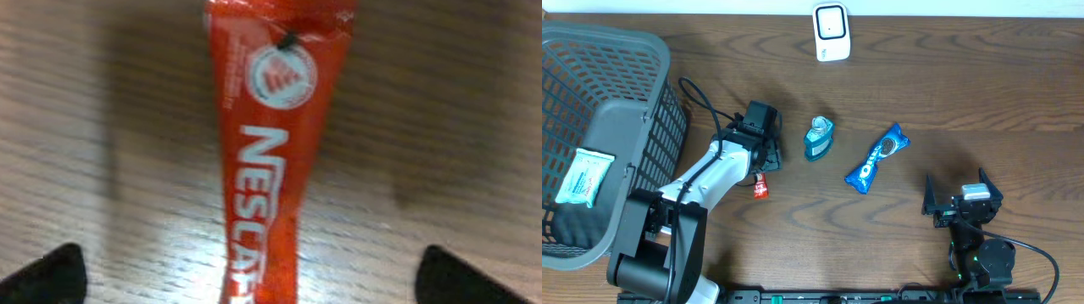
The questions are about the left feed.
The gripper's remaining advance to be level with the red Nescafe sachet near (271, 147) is 1.3 cm.
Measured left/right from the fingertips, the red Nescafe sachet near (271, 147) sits 0.6 cm to the right.
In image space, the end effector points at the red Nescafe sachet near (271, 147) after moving up.
